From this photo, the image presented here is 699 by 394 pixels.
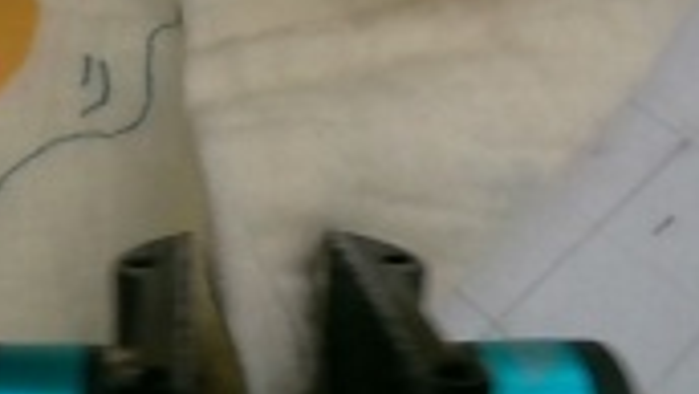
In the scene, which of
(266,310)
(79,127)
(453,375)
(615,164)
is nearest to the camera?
(453,375)

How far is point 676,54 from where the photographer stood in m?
0.153

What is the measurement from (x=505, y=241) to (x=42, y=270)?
0.057m

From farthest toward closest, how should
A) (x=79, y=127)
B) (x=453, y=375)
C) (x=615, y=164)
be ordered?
1. (x=615, y=164)
2. (x=79, y=127)
3. (x=453, y=375)

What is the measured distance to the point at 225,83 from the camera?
120mm

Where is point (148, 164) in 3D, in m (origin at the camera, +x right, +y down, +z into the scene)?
(-0.026, -0.004, 0.112)

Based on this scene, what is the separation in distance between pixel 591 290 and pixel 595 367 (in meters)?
0.050

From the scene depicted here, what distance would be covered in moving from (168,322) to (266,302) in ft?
0.068

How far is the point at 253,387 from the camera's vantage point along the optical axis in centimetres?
9.1

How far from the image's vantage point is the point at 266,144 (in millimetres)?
110

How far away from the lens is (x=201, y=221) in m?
0.105

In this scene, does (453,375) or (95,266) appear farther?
(95,266)

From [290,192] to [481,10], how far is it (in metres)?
0.049

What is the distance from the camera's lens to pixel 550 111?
0.421 ft

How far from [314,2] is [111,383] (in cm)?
8.0

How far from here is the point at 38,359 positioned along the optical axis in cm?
7.2

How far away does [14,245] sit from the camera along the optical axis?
10.0 centimetres

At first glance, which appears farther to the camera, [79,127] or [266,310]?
[79,127]

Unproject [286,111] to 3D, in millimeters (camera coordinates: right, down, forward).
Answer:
(-9, -11, 116)

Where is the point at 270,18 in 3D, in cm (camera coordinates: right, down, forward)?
(-1.2, -2.6, 13.1)

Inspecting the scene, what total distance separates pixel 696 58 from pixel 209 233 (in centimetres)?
9.2

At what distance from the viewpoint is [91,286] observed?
98 millimetres

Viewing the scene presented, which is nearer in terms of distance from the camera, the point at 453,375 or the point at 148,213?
the point at 453,375
